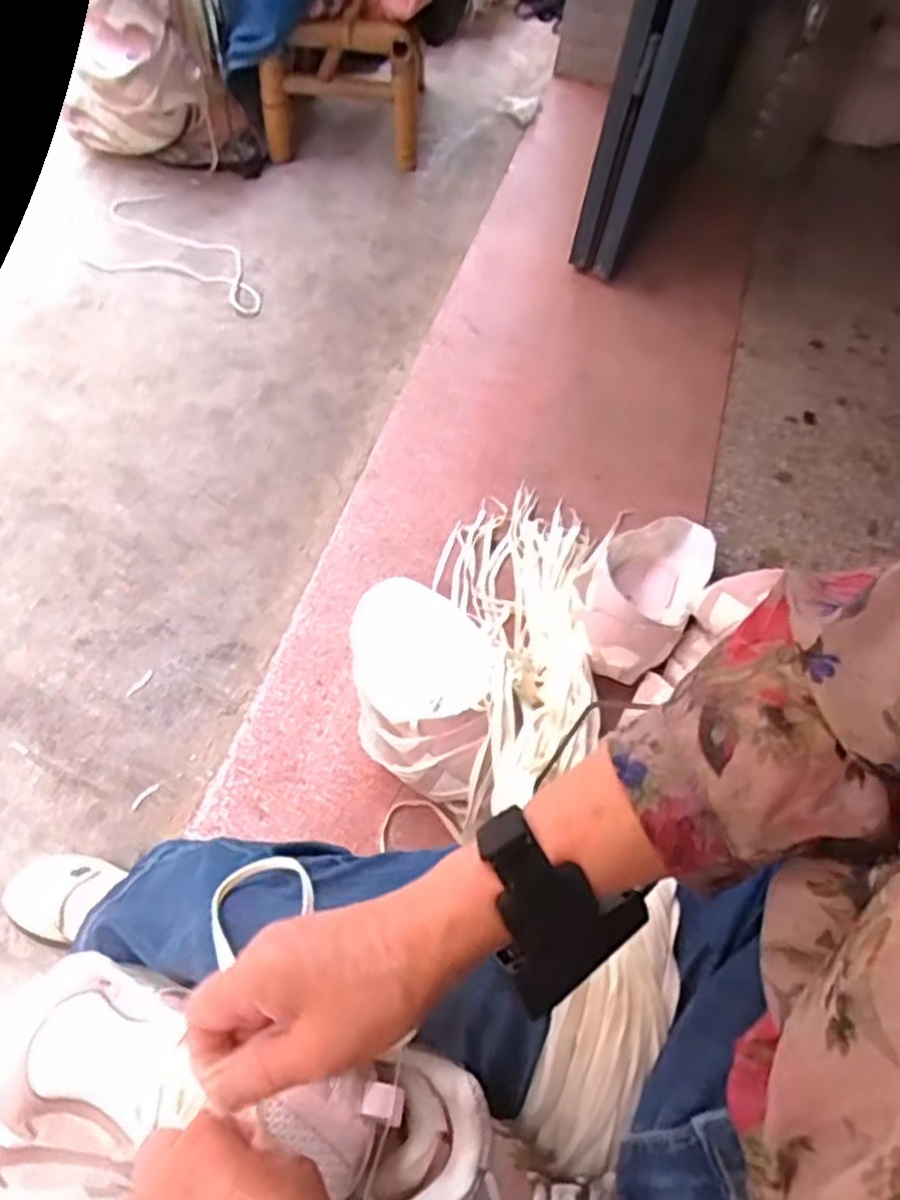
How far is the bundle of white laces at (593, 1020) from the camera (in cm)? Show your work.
Opposite edges: (669, 880), (551, 1173)
Real span ≈ 16.6 cm
Span in pixels = √((669 − 551)² + (1173 − 880)²) = 316 px
Focal length ≈ 750 px
Distance from the camera = focal length × real span ÷ span in pixels = 750 × 16.6 ÷ 316 = 39.4 cm
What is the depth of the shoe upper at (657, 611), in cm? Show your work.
Opposite edges: (681, 517), (604, 678)
Real span ≈ 24.3 cm
Span in pixels = √((681 − 604)² + (678 − 517)²) = 178 px
Distance from the camera = focal length × real span ÷ span in pixels = 750 × 24.3 ÷ 178 = 102.4 cm
